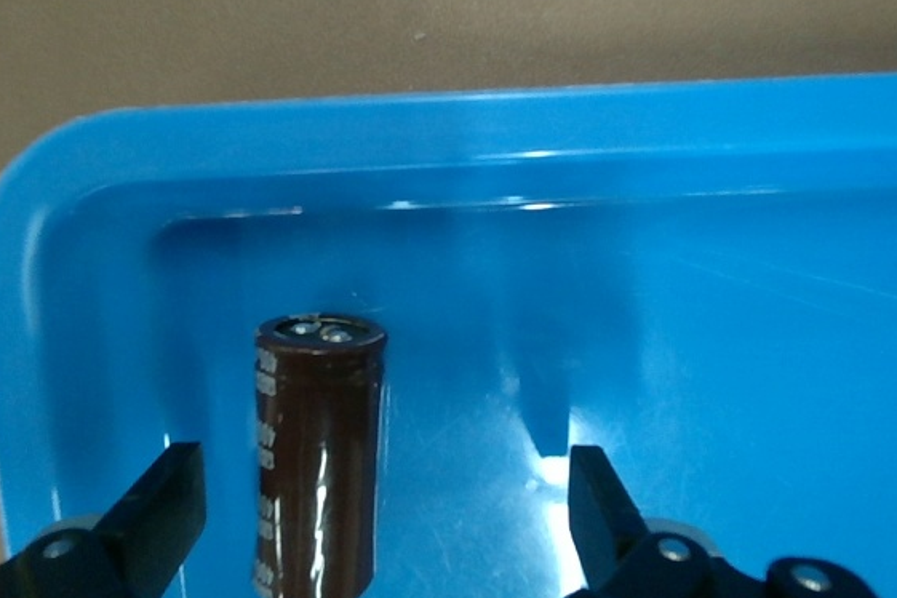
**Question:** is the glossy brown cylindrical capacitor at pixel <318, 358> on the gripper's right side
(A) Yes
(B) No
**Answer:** (B) No

